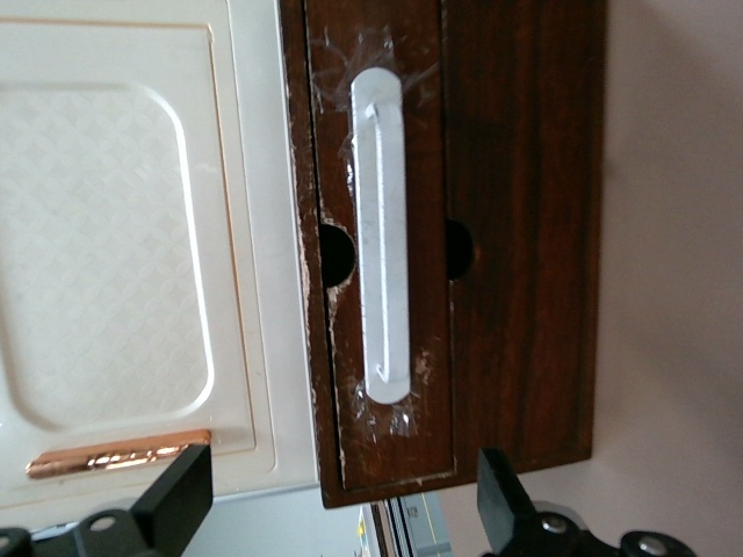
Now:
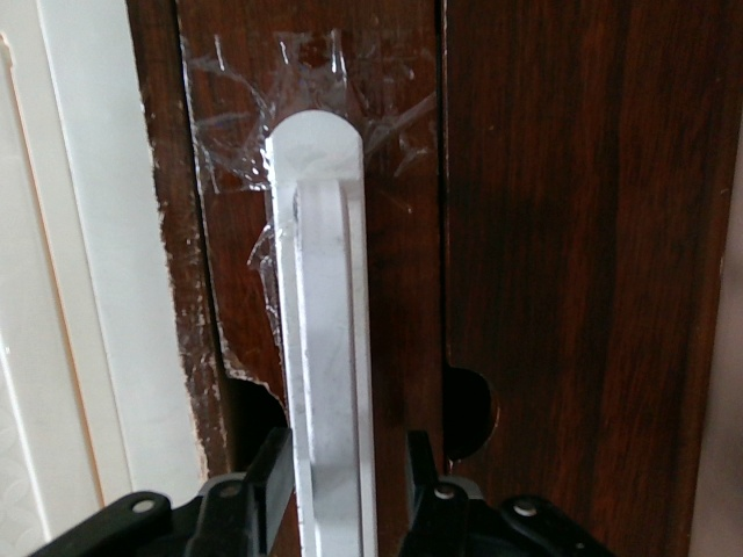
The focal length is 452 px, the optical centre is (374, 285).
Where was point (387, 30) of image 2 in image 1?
[413, 27]
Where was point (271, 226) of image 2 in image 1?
[351, 132]
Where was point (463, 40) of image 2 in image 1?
[453, 32]
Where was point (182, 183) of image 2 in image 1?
[304, 106]
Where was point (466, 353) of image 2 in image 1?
[458, 213]
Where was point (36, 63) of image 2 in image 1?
[226, 41]
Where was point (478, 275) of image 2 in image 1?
[464, 166]
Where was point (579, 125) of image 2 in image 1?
[516, 81]
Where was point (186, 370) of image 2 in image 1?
[300, 216]
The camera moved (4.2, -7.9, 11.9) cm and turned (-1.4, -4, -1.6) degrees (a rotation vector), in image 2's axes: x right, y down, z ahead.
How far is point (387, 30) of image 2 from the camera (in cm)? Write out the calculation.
Same point in image 1: (413, 27)
Lens distortion: small
Corrected for the turn = (413, 27) rotated by (1.4, 4, 1.6) degrees = (453, 11)
Parallax in x = 453 - 387 = 66 px
Pixels from centre = 453 - 374 = 79 px
Depth = (focal length × move right - pixels from centre × move ahead) / parallax = (452 × 4.2 - 79 × 11.9) / 66 = (1898.4 - 940.1) / 66 = 958.3 / 66 = 14.5 cm
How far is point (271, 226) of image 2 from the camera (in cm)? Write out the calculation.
Same point in image 1: (351, 132)
Lens distortion: small
Corrected for the turn = (351, 132) rotated by (1.4, 4, 1.6) degrees = (387, 120)
Parallax in x = 387 - 271 = 116 px
Pixels from centre = 387 - 374 = 13 px
Depth = (focal length × move right - pixels from centre × move ahead) / parallax = (452 × 4.2 - 13 × 11.9) / 116 = (1898.4 - 154.7) / 116 = 1743.7 / 116 = 15.0 cm
